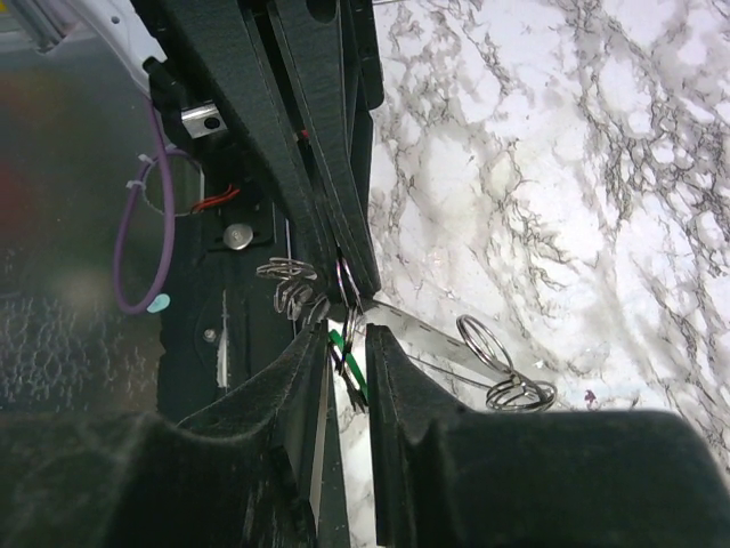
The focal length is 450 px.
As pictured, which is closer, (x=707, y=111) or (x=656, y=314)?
(x=656, y=314)

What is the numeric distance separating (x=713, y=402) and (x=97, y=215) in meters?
0.601

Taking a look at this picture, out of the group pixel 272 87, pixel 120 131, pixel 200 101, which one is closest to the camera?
pixel 272 87

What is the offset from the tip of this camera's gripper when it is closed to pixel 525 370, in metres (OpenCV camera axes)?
(0.138, 0.059, 0.228)

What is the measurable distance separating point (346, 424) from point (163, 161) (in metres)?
0.268

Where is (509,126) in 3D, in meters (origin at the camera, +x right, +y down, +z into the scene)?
(0.152, -0.163, 0.480)

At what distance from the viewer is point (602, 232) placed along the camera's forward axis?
422mm

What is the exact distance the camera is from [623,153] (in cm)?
45.5

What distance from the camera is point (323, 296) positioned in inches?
5.56

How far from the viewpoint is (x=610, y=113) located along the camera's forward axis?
0.477m

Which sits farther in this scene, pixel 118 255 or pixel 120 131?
pixel 120 131

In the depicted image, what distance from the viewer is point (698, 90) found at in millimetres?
480

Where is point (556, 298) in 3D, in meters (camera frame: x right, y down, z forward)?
(0.168, 0.019, 0.400)

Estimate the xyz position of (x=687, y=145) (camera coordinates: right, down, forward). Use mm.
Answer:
(328, -135, 454)

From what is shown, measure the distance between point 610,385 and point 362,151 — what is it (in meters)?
0.317

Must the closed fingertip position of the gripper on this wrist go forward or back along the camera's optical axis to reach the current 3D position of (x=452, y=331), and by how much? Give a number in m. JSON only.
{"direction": "forward", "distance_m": 0.247}

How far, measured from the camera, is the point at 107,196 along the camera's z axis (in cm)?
47.9

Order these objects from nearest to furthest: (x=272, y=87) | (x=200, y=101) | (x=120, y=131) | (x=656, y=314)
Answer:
1. (x=272, y=87)
2. (x=200, y=101)
3. (x=656, y=314)
4. (x=120, y=131)

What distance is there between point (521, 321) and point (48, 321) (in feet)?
1.461

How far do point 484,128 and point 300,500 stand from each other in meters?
0.457

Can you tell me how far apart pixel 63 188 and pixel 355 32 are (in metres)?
0.478

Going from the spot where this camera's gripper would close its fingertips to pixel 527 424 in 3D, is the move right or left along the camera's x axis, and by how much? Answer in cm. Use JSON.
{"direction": "right", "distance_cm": 1.7}

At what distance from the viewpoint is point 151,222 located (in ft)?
1.515

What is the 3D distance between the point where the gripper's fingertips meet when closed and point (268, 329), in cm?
27.4

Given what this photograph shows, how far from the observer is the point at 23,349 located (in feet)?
1.367

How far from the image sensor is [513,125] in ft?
1.575

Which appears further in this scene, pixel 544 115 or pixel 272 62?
pixel 544 115
